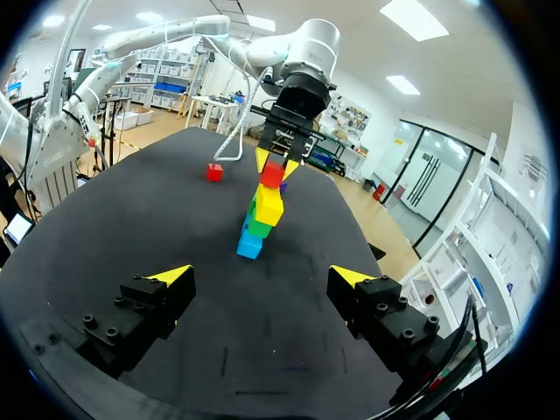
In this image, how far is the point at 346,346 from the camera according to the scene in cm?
18.9

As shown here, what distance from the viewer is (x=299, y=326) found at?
7.99 inches

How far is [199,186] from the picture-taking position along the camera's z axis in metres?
0.380

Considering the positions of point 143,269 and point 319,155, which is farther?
point 319,155

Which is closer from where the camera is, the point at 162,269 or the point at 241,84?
the point at 162,269

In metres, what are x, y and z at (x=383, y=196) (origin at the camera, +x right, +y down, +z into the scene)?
(2.950, -0.175, 4.037)

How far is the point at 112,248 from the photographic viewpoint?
0.177 metres

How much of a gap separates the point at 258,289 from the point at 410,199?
14.221 ft

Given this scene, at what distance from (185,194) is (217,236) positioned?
11.8cm

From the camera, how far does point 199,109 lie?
11.451ft

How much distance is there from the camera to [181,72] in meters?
3.198

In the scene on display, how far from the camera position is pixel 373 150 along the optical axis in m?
4.232

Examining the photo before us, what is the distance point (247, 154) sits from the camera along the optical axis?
0.649 meters

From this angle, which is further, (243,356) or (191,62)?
(191,62)

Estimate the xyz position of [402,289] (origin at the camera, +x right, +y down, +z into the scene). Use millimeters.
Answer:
(1123, 713, 1103)

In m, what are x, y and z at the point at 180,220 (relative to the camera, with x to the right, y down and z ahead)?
(-0.141, 0.029, 0.278)

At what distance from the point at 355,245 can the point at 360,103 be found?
15.302ft

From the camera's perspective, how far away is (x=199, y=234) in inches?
10.80

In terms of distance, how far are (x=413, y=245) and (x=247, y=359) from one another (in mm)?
3917

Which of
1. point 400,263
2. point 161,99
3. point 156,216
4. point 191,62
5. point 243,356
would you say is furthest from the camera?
point 161,99

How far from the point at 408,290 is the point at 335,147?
12.597 feet

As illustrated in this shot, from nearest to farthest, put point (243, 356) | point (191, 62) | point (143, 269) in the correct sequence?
point (243, 356), point (143, 269), point (191, 62)

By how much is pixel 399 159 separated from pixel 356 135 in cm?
129.8
